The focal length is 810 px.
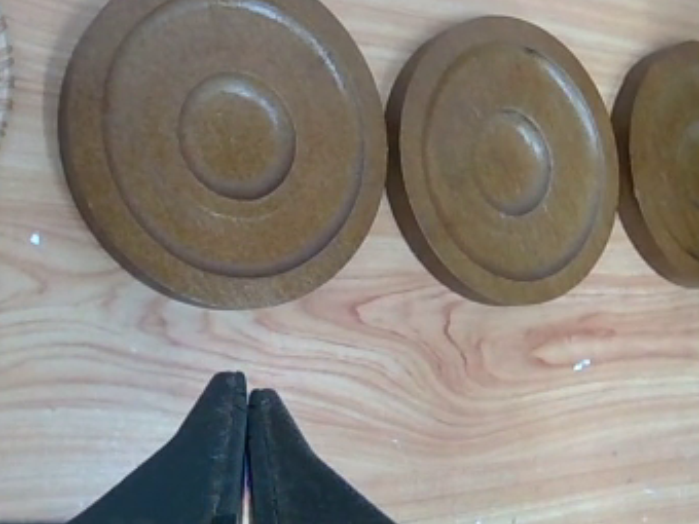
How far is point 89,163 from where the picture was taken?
0.223 metres

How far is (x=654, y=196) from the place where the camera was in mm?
358

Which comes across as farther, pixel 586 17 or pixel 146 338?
pixel 586 17

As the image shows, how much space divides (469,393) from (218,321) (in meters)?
0.105

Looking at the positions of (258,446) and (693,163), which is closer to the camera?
(258,446)

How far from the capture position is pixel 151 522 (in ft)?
0.260

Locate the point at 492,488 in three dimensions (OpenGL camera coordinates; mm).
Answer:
(53, -85, -307)

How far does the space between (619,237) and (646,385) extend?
6.5 centimetres

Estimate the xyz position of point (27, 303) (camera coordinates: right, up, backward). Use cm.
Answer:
(-9.2, -1.2, -22.0)

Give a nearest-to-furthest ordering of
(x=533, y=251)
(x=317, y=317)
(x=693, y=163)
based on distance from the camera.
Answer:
(x=317, y=317)
(x=533, y=251)
(x=693, y=163)

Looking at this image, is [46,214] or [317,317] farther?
[317,317]

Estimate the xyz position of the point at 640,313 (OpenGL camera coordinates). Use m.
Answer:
(0.123, -0.023, -0.360)

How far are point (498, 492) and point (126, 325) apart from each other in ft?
0.519

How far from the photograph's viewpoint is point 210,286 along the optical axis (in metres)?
0.241

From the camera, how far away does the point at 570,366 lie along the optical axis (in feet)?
1.098

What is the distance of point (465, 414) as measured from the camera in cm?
30.3

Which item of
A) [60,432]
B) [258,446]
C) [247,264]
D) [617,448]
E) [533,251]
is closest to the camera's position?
[258,446]

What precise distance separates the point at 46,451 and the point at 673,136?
0.955 ft

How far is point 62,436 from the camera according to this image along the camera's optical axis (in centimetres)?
22.2

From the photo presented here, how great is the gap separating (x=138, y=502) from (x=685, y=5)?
0.385 metres

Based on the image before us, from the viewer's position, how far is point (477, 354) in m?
0.309

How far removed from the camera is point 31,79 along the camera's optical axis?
22.7 cm
